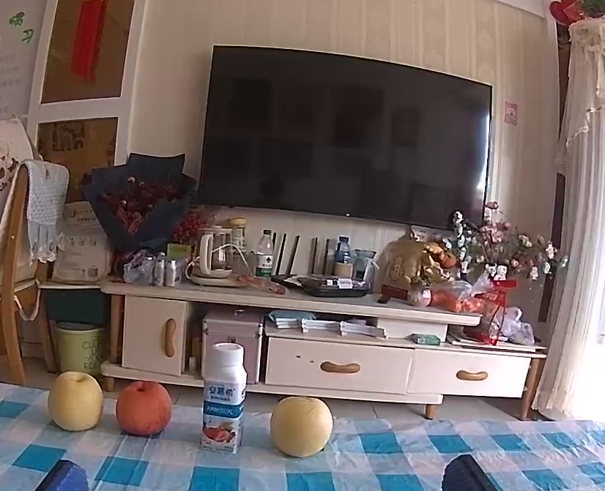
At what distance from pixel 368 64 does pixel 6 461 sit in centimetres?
189.8

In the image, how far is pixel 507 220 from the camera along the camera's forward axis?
1975 mm

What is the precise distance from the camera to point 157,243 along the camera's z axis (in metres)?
1.747

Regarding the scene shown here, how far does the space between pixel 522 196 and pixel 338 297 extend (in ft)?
3.453

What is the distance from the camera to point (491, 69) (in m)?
1.941

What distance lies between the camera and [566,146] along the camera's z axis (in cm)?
174.5

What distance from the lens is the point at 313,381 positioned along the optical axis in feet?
5.371

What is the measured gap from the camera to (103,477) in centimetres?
42.6

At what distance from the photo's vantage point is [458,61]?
1.932 meters

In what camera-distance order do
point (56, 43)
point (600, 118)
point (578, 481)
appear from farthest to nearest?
1. point (56, 43)
2. point (600, 118)
3. point (578, 481)

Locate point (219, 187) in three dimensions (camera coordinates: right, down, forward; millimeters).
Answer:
(-340, -247, 1855)

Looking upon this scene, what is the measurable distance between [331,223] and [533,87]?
1.260 meters

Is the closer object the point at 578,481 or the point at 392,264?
the point at 578,481

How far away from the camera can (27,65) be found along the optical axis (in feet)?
6.029

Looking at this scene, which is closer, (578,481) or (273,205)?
(578,481)

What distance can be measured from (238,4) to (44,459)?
1.986 metres

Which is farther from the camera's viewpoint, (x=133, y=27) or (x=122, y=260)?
(x=133, y=27)

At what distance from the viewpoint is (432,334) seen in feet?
5.634

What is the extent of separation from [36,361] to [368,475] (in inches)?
73.61

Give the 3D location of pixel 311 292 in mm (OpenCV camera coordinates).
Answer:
(35, 180, 1738)

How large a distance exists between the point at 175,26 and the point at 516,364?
82.50 inches

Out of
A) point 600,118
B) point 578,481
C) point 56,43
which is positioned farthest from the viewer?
point 56,43

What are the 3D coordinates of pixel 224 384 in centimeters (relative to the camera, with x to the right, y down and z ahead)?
(-9.4, 16.7, 52.0)
